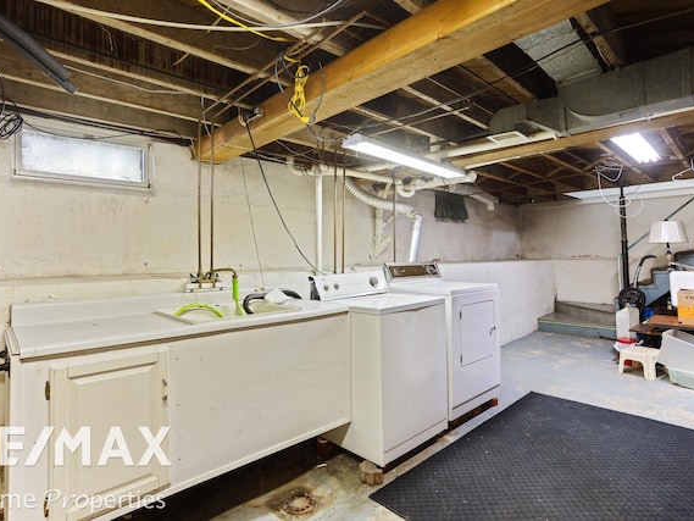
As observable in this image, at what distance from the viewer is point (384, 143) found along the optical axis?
2.33 meters

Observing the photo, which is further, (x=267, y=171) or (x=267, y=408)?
(x=267, y=171)

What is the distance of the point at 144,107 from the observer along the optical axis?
2171mm

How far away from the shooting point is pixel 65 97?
217 centimetres

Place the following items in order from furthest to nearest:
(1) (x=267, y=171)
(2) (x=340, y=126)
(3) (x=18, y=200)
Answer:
(1) (x=267, y=171) > (2) (x=340, y=126) > (3) (x=18, y=200)

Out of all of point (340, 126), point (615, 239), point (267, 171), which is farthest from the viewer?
point (615, 239)

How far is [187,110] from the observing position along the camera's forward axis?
2.36 m

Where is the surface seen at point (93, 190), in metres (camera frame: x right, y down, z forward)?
(-1.65, -0.45, 2.31)

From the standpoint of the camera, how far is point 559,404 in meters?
3.04

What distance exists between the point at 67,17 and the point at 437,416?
296 centimetres

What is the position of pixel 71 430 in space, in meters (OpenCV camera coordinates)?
(-0.98, 0.60, 1.26)

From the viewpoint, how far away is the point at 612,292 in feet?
20.4

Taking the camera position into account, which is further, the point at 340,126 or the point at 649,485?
the point at 340,126

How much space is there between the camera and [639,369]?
389 centimetres

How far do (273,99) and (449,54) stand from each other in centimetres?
104

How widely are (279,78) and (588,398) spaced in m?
3.47

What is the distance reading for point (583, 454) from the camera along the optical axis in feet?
7.50

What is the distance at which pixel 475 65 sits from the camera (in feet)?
6.88

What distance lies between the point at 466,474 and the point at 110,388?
1.89 metres

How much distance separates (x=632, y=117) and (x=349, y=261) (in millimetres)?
2512

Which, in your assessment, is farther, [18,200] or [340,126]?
[340,126]

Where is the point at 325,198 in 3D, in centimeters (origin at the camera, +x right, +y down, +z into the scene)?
(-22, -63, 364)

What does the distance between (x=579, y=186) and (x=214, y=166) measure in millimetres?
5226
